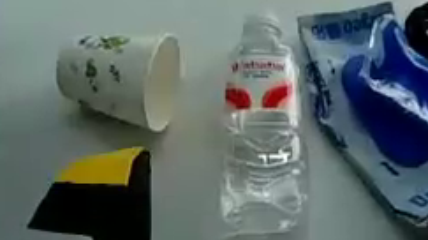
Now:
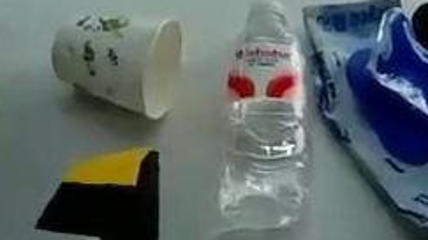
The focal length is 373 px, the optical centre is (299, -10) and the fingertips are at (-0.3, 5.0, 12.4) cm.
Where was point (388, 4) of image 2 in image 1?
[379, 11]
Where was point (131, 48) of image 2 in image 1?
[131, 64]
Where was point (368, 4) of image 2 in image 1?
[361, 11]
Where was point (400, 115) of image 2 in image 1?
[394, 119]
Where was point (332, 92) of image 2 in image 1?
[327, 99]
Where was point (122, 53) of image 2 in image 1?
[123, 69]
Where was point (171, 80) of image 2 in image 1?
[171, 94]
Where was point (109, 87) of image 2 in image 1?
[112, 102]
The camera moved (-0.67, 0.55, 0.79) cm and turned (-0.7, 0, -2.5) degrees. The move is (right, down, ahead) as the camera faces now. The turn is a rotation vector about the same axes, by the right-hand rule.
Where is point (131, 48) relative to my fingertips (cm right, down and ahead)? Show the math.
Same point in image 1: (131, 64)
Lens distortion: too large to triangulate
Estimated depth: about 21.0 cm
Right of the camera: about -10.3 cm
Down from the camera: about 3.5 cm
Offset = (right, down, depth) - fingertips = (-10.3, 3.5, 21.0) - (-0.3, 5.0, 12.4) = (-10.0, -1.5, 8.6) cm
Between the fingers? no
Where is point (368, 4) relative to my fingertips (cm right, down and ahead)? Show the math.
Same point in image 1: (361, 11)
Lens distortion: small
With the camera's turn undone = (361, 11) rotated by (0.7, 0, 2.5) degrees = (360, 9)
Disparity in x = 360 - 368 = -8 px, too small to triangulate
Estimated depth: about 34.1 cm
Right of the camera: about 6.5 cm
Down from the camera: about 1.3 cm
Offset = (right, down, depth) - fingertips = (6.5, 1.3, 34.1) - (-0.3, 5.0, 12.4) = (6.8, -3.7, 21.7) cm
Between the fingers? no
